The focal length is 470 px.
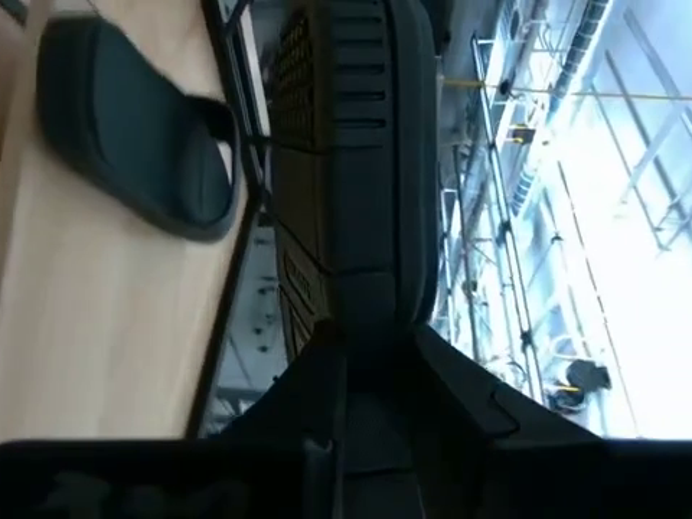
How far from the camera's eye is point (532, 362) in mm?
4392

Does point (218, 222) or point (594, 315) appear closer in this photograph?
point (218, 222)

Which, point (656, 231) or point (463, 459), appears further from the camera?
point (656, 231)

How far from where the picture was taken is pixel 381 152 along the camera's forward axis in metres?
0.09

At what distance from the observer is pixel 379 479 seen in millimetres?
95

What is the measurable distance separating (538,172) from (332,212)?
17.078 feet

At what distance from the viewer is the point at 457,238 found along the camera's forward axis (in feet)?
16.98

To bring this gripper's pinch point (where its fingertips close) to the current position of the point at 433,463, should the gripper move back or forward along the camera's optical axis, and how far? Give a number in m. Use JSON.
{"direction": "back", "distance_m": 0.030}

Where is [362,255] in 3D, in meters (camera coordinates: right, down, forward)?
(0.003, -0.001, 0.094)

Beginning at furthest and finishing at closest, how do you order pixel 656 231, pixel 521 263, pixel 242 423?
pixel 521 263 > pixel 656 231 > pixel 242 423

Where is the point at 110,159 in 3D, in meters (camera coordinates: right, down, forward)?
(-0.115, -0.049, 0.222)

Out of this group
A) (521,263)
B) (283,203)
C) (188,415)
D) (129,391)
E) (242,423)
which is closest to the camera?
(242,423)

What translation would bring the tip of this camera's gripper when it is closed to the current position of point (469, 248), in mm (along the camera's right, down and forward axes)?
(1328, -136, 5015)

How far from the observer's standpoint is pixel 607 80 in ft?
13.30

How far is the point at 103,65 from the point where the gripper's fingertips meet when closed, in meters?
0.19

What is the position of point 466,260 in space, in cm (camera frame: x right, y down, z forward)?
(130.1, 0.8, 511.7)

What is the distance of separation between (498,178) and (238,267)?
472.7 cm

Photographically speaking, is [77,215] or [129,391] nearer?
[77,215]

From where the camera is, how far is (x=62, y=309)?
0.797 ft

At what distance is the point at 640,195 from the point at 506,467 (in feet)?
13.90

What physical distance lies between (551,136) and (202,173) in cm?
500.0

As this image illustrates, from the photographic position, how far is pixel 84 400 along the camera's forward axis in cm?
26.9

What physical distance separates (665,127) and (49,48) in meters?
4.08

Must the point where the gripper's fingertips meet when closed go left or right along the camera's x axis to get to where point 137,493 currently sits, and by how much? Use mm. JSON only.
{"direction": "left", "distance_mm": 22}

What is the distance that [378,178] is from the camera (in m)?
0.09

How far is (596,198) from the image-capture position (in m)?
4.13

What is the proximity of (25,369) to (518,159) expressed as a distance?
5.21 m
